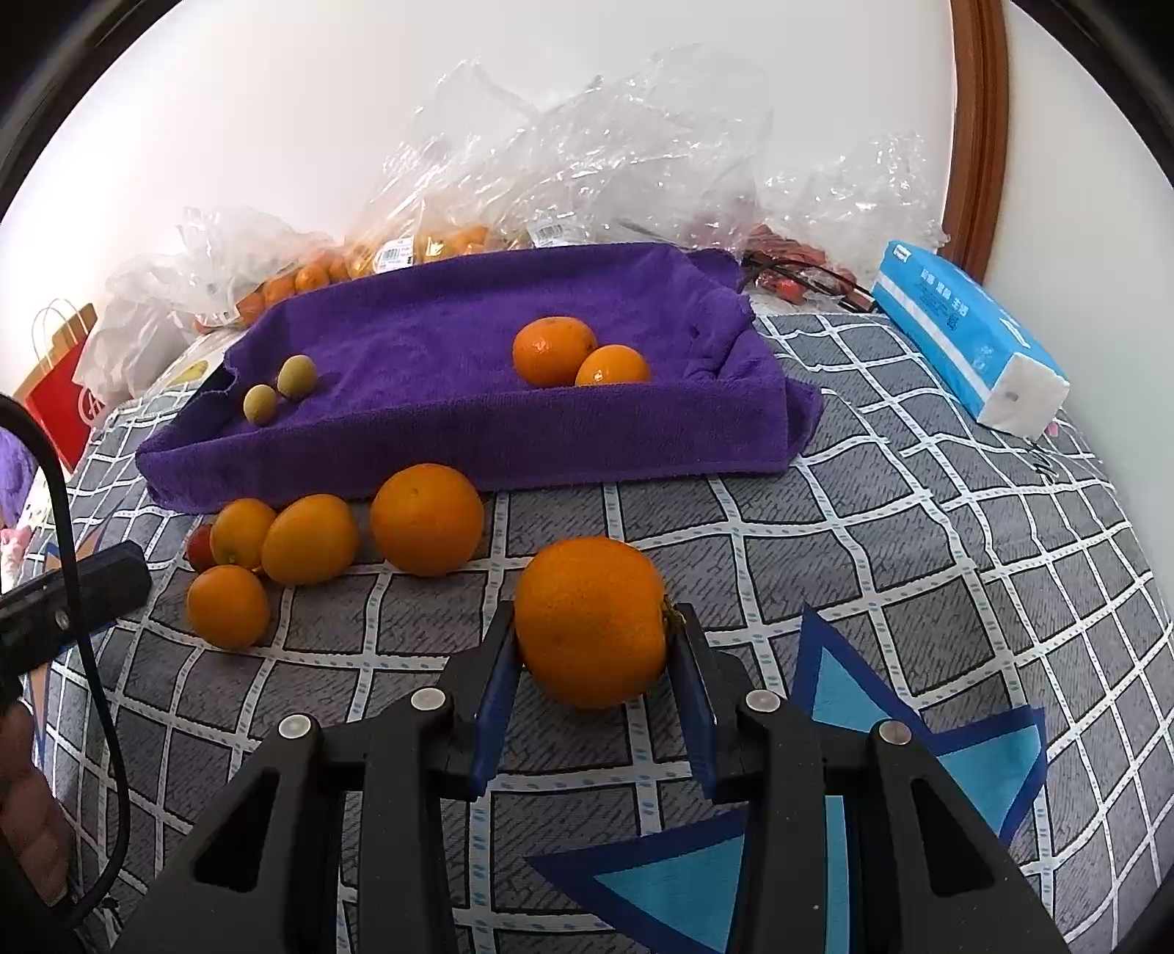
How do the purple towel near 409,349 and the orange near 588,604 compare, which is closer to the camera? the orange
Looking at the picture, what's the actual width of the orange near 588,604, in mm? approx. 34 millimetres
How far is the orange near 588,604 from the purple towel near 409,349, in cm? approx. 23 centimetres
